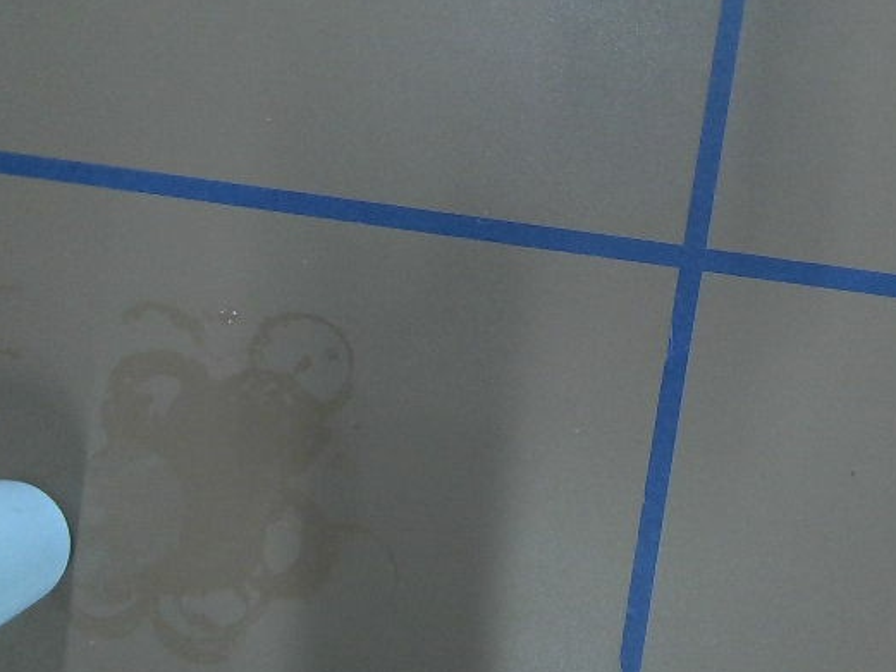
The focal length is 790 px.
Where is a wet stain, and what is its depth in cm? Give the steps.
Pixel: (203, 530)
Edge pixels: (218, 377), (218, 660)
Size in pixels = 660 - 377 = 283 px
Actual size ≈ 12.5 cm
Depth = focal length * actual size / size in pixels = 790 * 12.5 / 283 = 34.9 cm
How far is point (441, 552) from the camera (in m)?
0.347
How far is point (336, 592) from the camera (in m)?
0.348
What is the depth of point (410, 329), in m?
0.344
